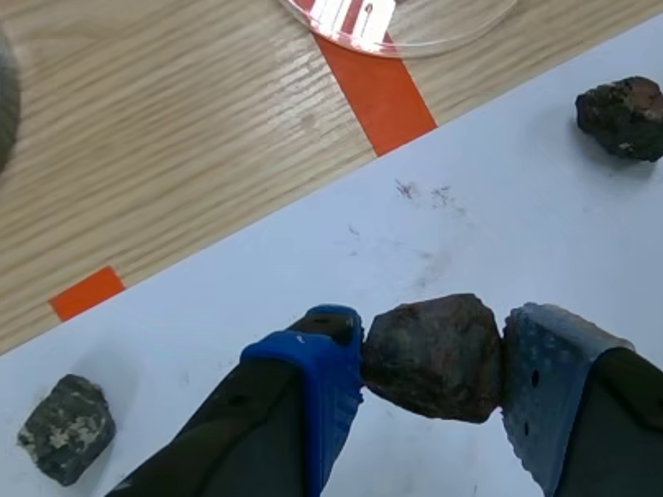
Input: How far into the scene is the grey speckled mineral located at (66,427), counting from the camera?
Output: 16.1 centimeters
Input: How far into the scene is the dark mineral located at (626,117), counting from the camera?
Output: 17.3 centimeters
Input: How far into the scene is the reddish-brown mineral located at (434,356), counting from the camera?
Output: 13.2 centimeters
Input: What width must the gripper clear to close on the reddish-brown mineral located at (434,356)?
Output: 3.0 centimeters
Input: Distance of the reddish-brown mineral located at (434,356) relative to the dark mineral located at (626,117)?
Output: 9.4 centimeters
